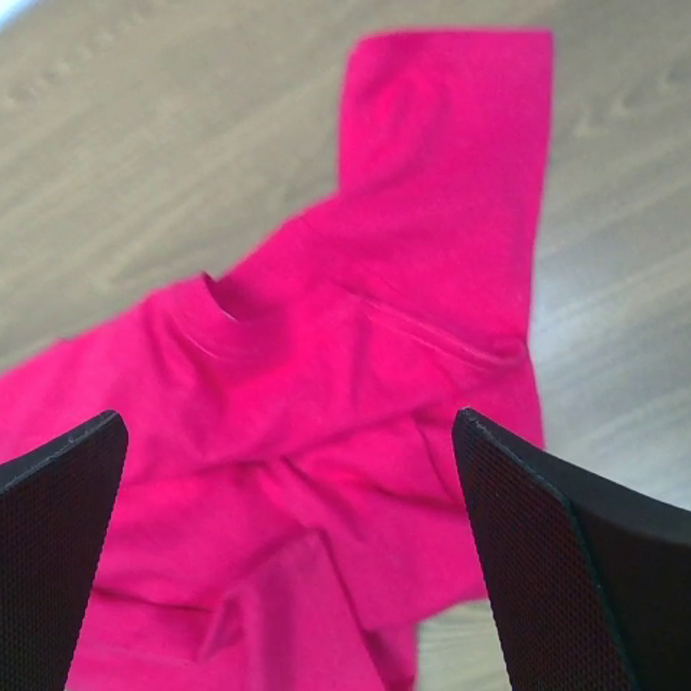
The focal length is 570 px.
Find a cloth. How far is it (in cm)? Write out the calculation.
Position in the image: (290, 533)
Opposite edges: (204, 276), (475, 596)
Size in pixels = √((475 − 204)² + (596 − 276)²) = 419 px
Real size ≈ 23.2 cm
Distance = focal length × real size ÷ size in pixels = 570 × 23.2 ÷ 419 = 31.6 cm
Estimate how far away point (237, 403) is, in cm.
34.0
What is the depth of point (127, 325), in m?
0.348
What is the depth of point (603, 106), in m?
0.325
